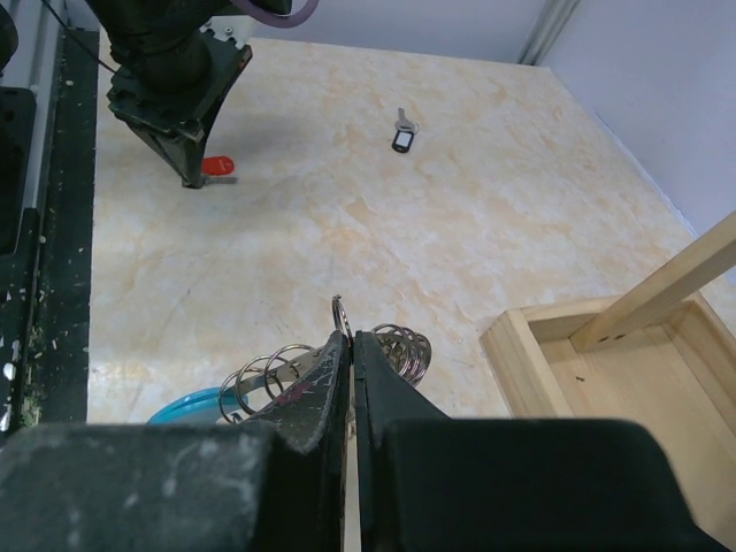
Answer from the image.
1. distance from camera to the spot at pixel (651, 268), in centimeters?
53.7
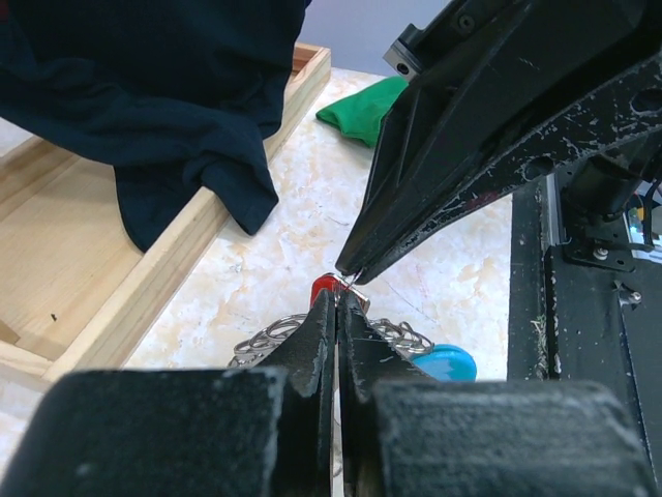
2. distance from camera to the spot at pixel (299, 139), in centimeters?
54.8
